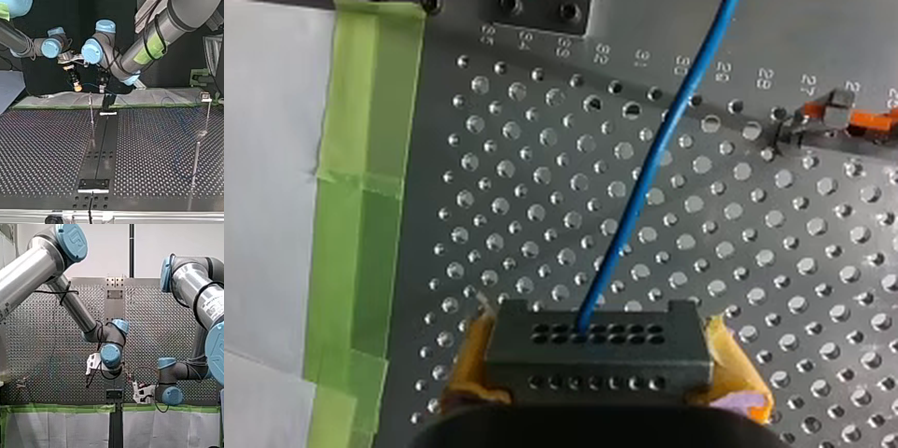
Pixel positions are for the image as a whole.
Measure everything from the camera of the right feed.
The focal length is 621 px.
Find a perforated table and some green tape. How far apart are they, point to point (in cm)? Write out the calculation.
Perforated table: pixel (872, 296), depth ≈ 30.7 cm
Green tape: pixel (359, 192), depth ≈ 34.4 cm
Difference across the image ≈ 27.1 cm
Depth difference = 34.4 − 30.7 = 3.7 cm
Straight-line distance = √(difference across the image² + depth difference²) = √(27.1² + 3.7²) = 27.4 cm
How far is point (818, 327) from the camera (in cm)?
31.6
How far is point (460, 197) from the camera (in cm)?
33.5
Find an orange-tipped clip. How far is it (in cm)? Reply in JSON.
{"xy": [889, 123], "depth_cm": 14.6}
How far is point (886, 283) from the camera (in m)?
0.308
